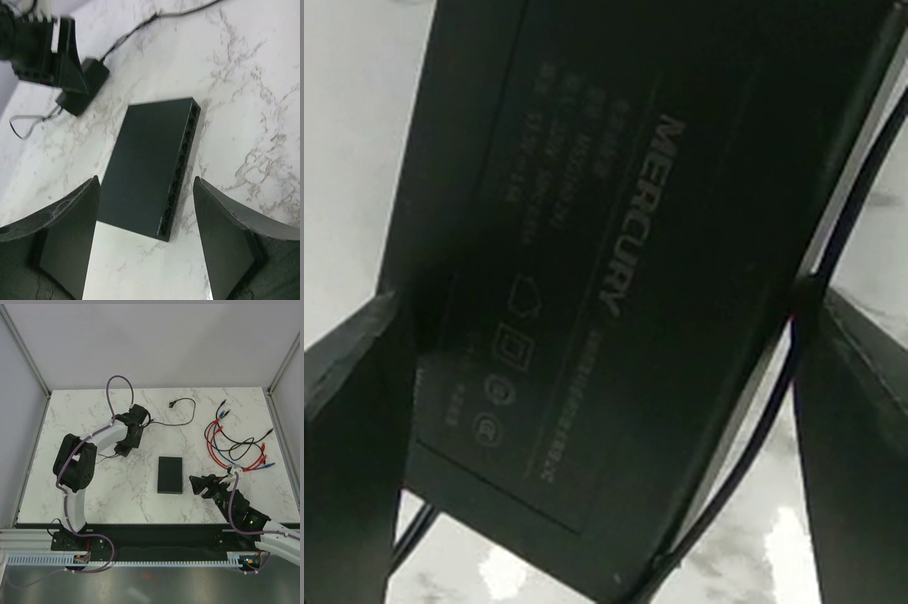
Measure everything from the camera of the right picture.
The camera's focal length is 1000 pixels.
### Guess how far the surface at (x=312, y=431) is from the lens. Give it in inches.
Relative to the camera, the surface at (x=312, y=431) sits at a depth of 3.8 in.

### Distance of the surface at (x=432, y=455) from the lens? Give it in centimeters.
Along the camera's viewing axis, the surface at (x=432, y=455) is 15.7 cm out.

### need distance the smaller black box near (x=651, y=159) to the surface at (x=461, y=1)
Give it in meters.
Measured in 3D, the distance from the smaller black box near (x=651, y=159) to the surface at (x=461, y=1) is 0.031 m.

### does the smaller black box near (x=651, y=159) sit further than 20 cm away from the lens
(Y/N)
N.

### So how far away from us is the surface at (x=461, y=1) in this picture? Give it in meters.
The camera sees the surface at (x=461, y=1) at a depth of 0.123 m.

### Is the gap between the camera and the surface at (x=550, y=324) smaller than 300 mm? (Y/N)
Y.

